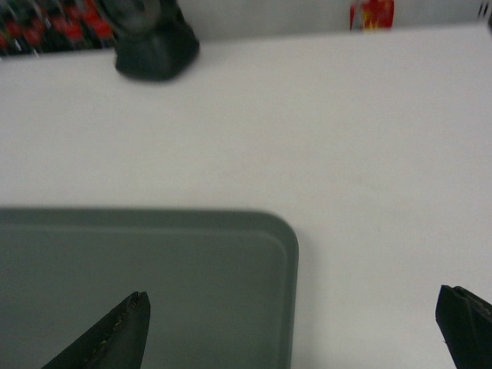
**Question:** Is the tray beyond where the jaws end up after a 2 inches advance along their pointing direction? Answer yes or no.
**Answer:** yes

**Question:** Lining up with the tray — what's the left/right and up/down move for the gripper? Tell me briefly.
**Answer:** About 1.8 inches to the left and 4.1 inches down.

